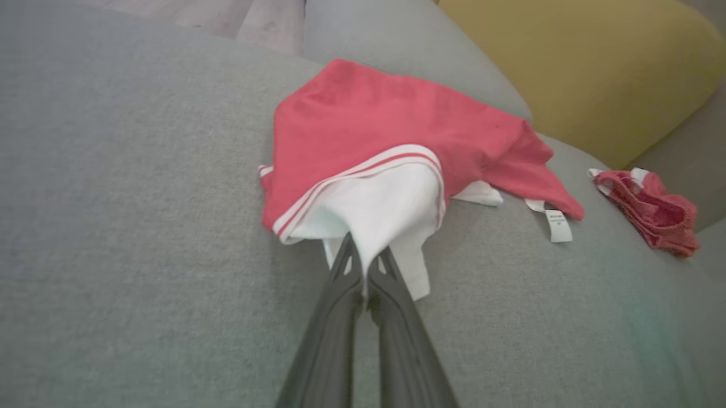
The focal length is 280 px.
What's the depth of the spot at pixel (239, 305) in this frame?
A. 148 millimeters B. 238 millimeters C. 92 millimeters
A. 148 millimeters
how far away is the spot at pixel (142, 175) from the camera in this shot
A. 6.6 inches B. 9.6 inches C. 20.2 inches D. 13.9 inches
A. 6.6 inches
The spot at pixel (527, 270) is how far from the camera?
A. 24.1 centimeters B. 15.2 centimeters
A. 24.1 centimeters
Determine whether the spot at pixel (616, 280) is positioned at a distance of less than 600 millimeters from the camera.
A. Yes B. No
A. Yes
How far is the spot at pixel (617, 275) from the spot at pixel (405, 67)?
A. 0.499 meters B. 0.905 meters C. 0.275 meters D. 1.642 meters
A. 0.499 meters
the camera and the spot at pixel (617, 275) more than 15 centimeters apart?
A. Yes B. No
A. Yes
